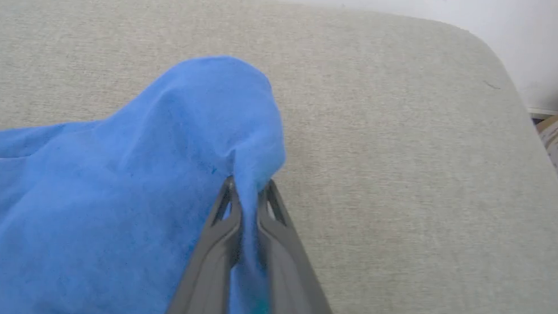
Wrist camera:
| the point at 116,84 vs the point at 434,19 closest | point at 116,84 |
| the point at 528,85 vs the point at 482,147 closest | point at 482,147 |
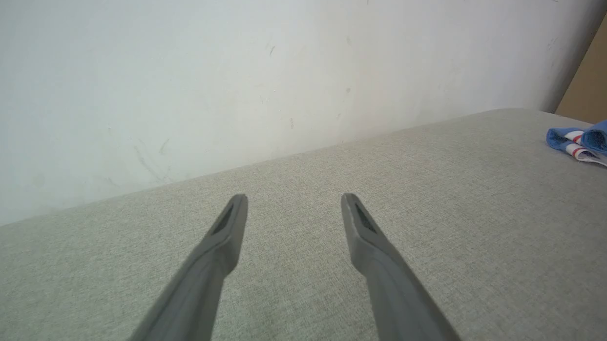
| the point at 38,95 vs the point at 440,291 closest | point at 440,291 |
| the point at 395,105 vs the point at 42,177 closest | point at 42,177 |
